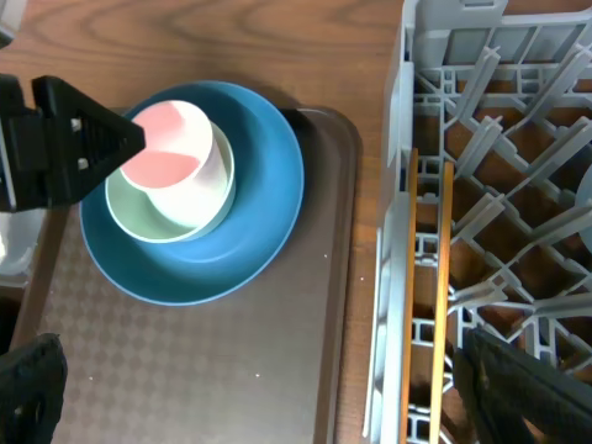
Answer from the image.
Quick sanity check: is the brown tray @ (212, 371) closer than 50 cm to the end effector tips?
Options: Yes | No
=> Yes
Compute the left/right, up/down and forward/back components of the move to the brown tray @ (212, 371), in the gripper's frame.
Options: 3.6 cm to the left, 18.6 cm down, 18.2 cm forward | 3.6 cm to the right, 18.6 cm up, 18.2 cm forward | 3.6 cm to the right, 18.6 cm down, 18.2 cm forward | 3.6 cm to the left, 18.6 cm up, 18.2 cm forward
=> 3.6 cm to the left, 18.6 cm down, 18.2 cm forward
